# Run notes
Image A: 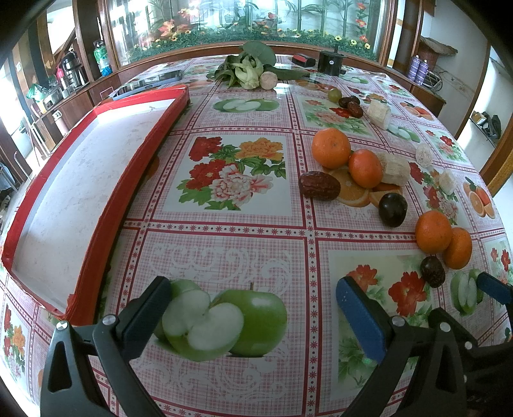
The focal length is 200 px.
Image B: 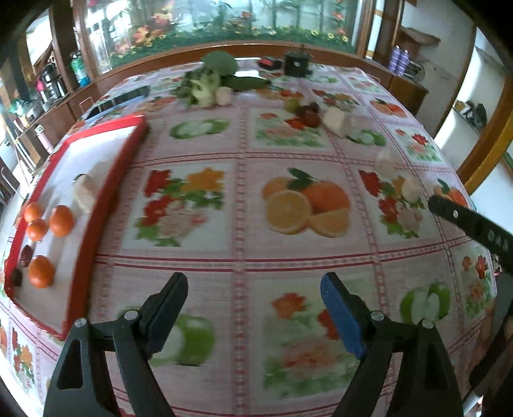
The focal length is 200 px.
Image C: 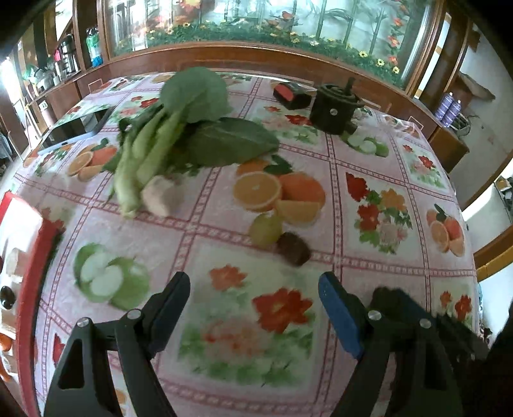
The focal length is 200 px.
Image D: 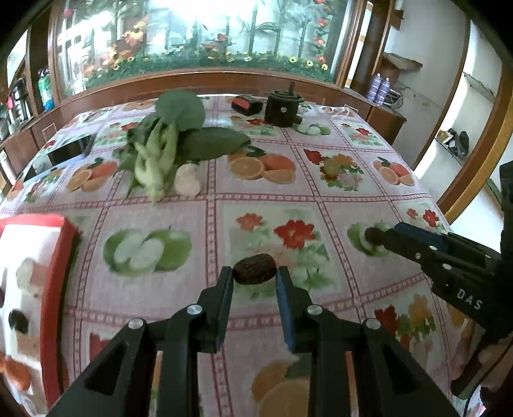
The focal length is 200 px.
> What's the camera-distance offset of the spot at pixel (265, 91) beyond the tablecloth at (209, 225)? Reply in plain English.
30.3 inches.
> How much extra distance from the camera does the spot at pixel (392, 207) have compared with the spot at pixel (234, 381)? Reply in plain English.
I'd say 5.1 inches.
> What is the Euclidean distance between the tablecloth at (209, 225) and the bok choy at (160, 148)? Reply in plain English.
Straight line: 4.2 inches.
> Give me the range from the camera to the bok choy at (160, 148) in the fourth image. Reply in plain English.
It's about 7.5 inches away.
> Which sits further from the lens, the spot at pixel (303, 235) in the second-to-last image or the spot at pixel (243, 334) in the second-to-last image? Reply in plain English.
The spot at pixel (303, 235) in the second-to-last image, by depth.
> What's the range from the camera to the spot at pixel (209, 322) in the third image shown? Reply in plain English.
The camera is 4.6 inches from the spot at pixel (209, 322) in the third image shown.
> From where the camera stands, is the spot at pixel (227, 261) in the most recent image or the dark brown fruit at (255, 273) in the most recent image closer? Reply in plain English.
That's the dark brown fruit at (255, 273) in the most recent image.
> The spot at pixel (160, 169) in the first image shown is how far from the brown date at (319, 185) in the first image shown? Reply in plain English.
Estimated: 5.5 inches.
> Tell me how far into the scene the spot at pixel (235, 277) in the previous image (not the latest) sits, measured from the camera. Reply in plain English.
Close to 5.3 inches.
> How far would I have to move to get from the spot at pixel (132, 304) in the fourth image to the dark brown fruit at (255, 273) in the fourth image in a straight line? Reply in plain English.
Looks like 3.9 inches.
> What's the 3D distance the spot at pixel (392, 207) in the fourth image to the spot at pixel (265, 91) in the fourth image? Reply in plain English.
Around 40.3 inches.
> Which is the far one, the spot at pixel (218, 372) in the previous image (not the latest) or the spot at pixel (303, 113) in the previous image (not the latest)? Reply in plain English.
The more distant is the spot at pixel (303, 113) in the previous image (not the latest).
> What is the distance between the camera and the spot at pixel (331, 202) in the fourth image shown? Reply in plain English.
It's about 8.7 inches away.
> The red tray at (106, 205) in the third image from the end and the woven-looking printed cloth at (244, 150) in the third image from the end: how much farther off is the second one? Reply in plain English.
Close to 2.1 inches.
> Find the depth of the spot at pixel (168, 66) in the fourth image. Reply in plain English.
Approximately 29.2 inches.
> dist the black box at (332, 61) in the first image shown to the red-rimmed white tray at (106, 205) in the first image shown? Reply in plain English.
Looks like 19.9 inches.
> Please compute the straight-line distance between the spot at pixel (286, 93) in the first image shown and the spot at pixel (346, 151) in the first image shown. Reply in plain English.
Looks like 7.1 inches.
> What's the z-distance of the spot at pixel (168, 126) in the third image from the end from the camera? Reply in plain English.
It's 9.7 inches away.
